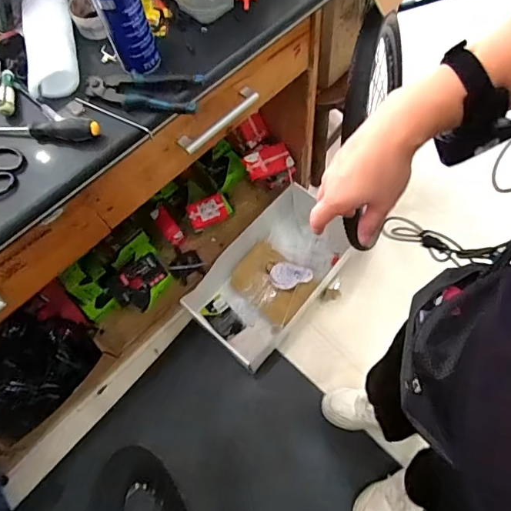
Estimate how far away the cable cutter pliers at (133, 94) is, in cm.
71.6
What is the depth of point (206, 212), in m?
1.359
